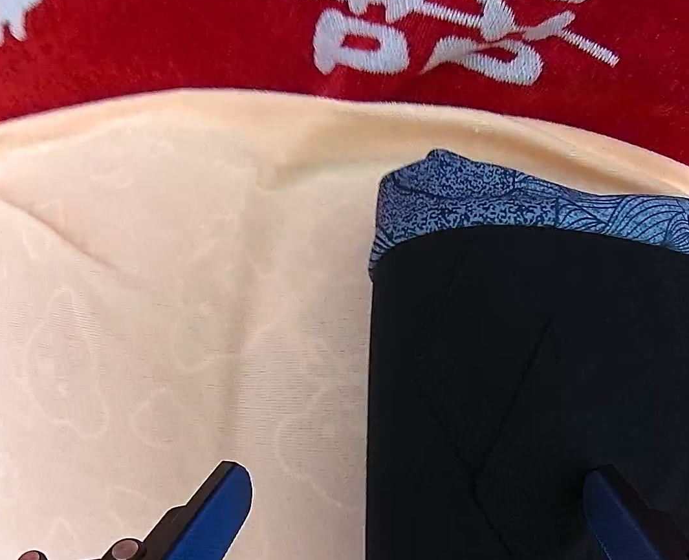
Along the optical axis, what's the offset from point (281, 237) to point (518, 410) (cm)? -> -11.1
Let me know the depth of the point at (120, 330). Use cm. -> 19.9
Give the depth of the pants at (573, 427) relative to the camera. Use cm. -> 10.4
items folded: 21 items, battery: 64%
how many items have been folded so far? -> 21 items have been folded so far.
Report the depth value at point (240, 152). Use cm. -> 23.1
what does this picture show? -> it shows a gripper reaching toward a black garment or cloth with a blue patterned edge, laid on cream and red fabric.
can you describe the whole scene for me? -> a folded black piece of fabric with a blue patterned edge is lying on a cream cloth with a faint raised pattern. across the top there's a red plush fabric with white embroidery. the two tips of a gripper, black with blue pads, poke in from the bottom.
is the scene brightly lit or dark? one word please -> bright
